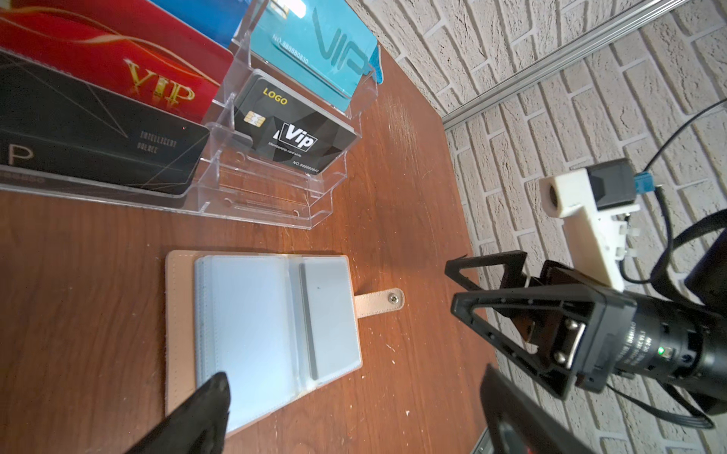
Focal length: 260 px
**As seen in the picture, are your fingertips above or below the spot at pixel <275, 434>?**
Above.

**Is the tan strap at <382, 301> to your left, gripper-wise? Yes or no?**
No.

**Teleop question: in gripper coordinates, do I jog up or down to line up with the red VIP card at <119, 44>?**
up

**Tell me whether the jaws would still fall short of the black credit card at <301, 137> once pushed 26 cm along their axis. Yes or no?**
No.

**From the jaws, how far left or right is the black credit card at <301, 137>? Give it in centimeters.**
3.9 left

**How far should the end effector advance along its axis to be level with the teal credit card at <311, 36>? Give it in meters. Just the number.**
0.145

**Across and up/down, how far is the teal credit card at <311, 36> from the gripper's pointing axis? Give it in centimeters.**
2.7 left, 12.3 up

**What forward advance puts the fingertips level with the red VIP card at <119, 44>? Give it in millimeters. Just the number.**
77

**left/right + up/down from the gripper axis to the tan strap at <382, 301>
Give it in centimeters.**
3.0 right, 9.5 down

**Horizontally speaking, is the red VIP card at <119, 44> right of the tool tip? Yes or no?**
No.

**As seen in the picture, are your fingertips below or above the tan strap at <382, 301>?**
Below.

